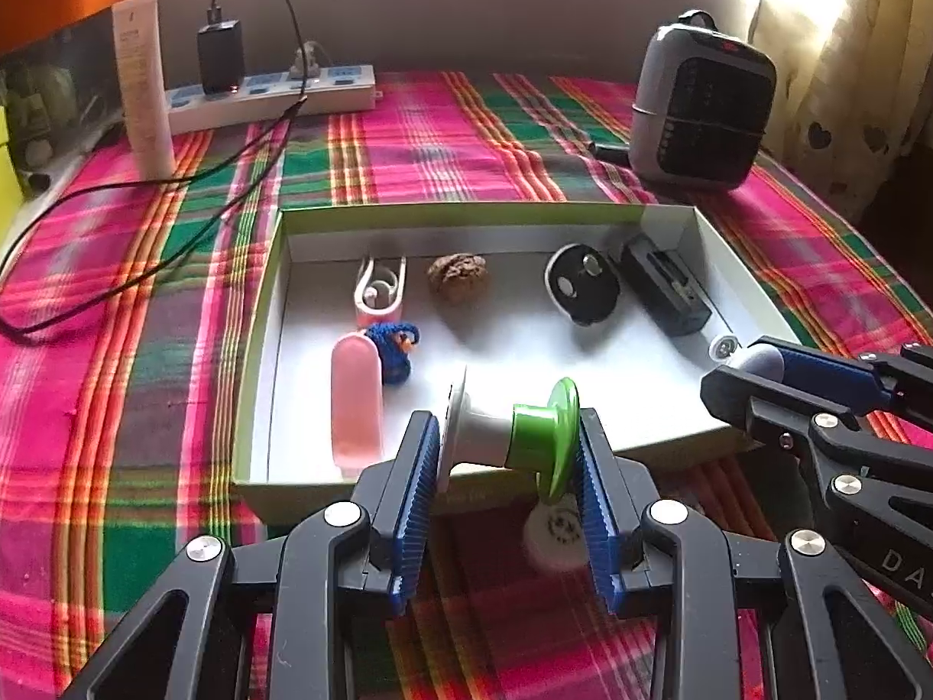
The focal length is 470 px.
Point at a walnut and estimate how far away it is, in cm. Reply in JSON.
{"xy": [458, 278], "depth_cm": 21.3}
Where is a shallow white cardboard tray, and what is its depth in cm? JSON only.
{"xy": [640, 378], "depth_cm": 21.3}
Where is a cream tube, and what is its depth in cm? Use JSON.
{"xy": [144, 23], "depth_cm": 20.6}
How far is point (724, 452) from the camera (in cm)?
18.0
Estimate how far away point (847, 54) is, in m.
0.54
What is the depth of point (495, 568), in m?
0.14
